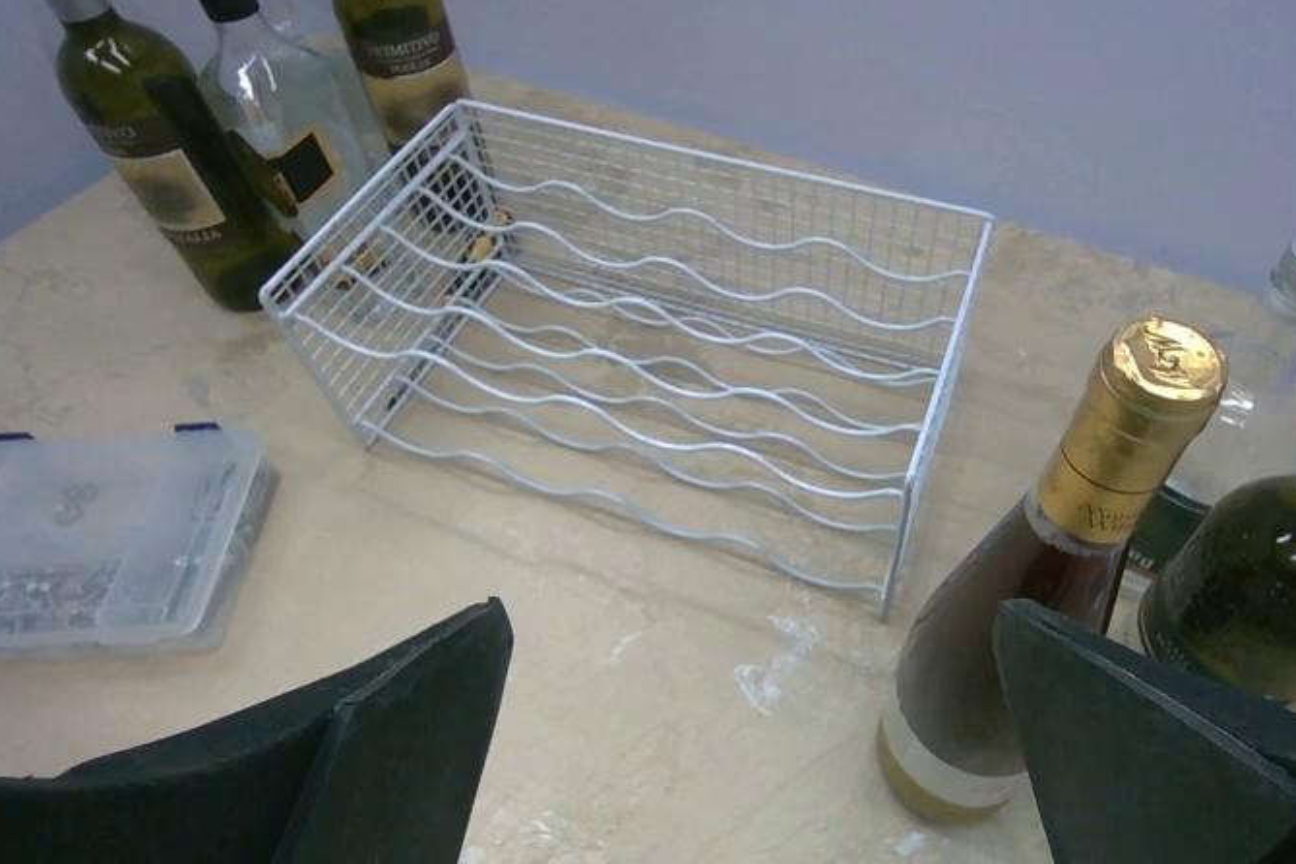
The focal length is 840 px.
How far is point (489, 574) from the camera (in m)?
0.518
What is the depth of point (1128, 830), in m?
0.095
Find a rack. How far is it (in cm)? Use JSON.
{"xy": [582, 291], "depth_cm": 67.0}
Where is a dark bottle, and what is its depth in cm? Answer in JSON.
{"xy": [1277, 603], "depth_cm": 29.3}
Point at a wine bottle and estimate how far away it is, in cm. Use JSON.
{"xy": [1043, 558], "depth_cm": 25.5}
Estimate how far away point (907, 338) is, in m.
0.634
